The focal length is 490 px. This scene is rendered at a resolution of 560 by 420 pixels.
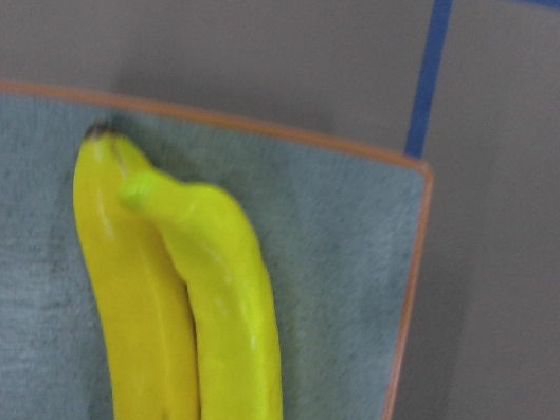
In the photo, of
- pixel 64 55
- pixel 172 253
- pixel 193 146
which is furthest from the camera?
pixel 64 55

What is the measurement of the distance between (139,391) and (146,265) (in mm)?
54

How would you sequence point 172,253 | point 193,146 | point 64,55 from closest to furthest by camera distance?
1. point 172,253
2. point 193,146
3. point 64,55

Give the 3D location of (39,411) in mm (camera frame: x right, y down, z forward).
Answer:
(-112, 94, 226)

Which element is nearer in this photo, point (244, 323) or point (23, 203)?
point (244, 323)

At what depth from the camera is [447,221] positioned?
27.3 cm

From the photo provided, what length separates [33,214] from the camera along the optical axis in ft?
0.72

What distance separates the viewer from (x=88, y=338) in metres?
0.23

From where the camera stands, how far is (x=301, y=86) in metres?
0.27

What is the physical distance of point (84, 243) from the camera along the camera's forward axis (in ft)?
0.66

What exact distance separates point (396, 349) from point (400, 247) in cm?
4.8

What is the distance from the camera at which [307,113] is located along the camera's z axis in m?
0.27

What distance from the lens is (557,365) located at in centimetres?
27.9

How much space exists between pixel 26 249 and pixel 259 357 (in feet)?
0.38

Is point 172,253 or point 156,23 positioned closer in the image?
point 172,253

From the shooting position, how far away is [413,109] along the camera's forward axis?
269 millimetres

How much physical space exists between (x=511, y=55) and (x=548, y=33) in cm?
2.4

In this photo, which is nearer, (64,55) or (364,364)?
(364,364)

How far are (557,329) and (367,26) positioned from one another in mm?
198

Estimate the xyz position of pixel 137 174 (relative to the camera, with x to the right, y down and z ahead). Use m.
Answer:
(-0.056, -0.014, 0.192)

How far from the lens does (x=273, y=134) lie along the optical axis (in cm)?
21.5

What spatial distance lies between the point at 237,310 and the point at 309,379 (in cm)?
6.1

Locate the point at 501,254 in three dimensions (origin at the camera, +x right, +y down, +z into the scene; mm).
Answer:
(122, 25, 275)
